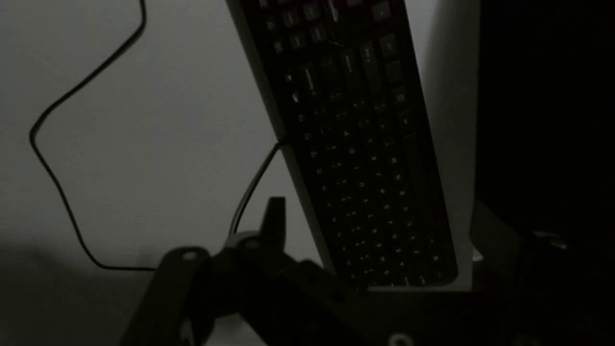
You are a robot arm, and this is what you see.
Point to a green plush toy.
I can't find the green plush toy in this picture.
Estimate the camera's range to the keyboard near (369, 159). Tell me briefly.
The keyboard near (369, 159) sits about 0.356 metres away.
